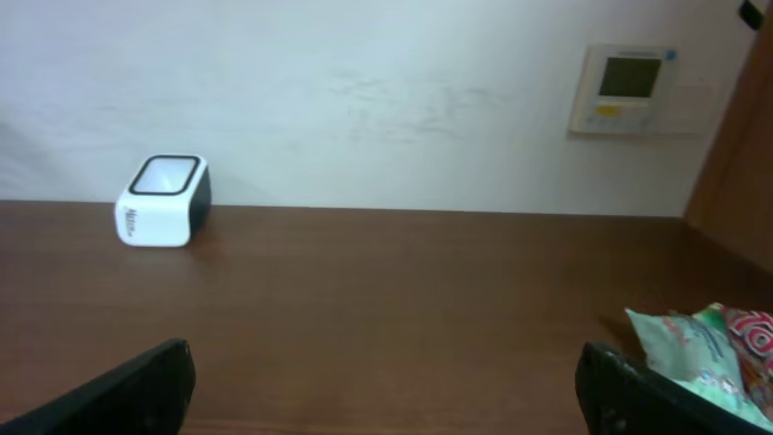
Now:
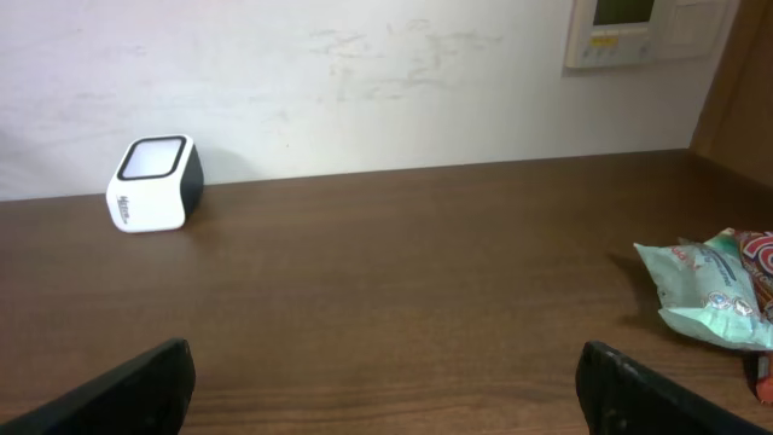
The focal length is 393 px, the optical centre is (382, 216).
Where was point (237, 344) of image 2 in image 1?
[230, 372]
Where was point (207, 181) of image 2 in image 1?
[214, 202]
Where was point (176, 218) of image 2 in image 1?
[181, 236]
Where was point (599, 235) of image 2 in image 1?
[592, 296]
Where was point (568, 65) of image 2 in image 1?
[572, 129]
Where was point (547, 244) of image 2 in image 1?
[542, 300]
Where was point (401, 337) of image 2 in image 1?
[394, 381]
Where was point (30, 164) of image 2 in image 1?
[43, 167]
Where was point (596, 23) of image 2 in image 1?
[601, 93]
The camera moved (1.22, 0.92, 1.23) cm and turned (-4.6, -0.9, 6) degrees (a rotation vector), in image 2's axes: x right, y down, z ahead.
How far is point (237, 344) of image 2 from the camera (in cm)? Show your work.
Match in image 1: (230, 372)
Lens distortion: small
With the camera's turn undone = (230, 372) rotated by (4.6, 0.9, -6) degrees = (256, 350)
Shift in x = 256 - 237 = 19 px
Pixels from centre = 256 - 382 = -126 px
Depth = (focal length * move right - pixels from centre * move ahead) / shift = (393 * 1.22 - (-126) * 1.23) / 19 = (479.46 - (-154.98)) / 19 = 634.44 / 19 = 33.4 cm
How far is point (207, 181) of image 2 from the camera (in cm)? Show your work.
Match in image 1: (214, 202)
Lens distortion: small
With the camera's turn undone = (214, 202) rotated by (4.6, 0.9, -6) degrees = (218, 188)
Shift in x = 218 - 207 = 11 px
Pixels from centre = 218 - 382 = -164 px
Depth = (focal length * move right - pixels from centre * move ahead) / shift = (393 * 1.22 - (-164) * 1.23) / 11 = (479.46 - (-201.72)) / 11 = 681.18 / 11 = 61.9 cm
